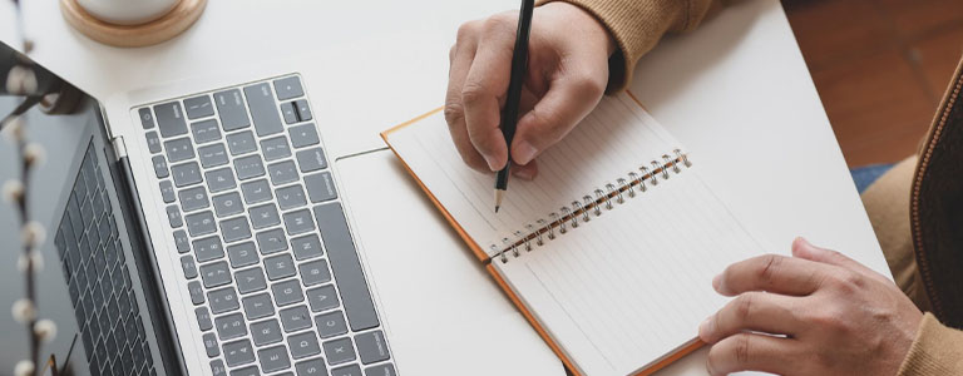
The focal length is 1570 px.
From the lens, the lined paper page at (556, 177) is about 106.3 centimeters away.
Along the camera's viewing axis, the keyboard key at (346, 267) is 102.6 centimeters out.
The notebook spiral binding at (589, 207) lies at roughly 104.8 centimeters from the camera.
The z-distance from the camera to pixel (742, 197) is 107.0 centimeters.
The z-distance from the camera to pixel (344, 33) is 113.6 centimeters.
